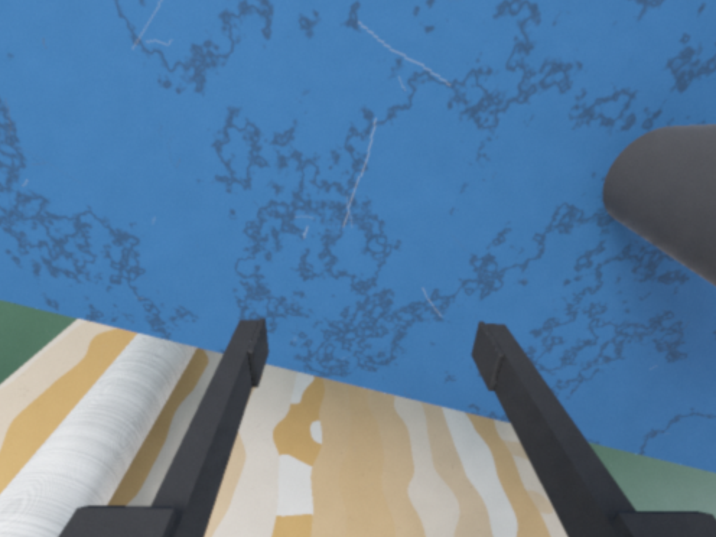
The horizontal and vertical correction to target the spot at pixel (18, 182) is 6.5 inches left and 1.4 inches up.
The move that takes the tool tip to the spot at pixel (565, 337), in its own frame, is 5.0 inches right, 2.3 inches down and 3.1 inches forward.
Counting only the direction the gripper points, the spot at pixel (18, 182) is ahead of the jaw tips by 2.9 inches.
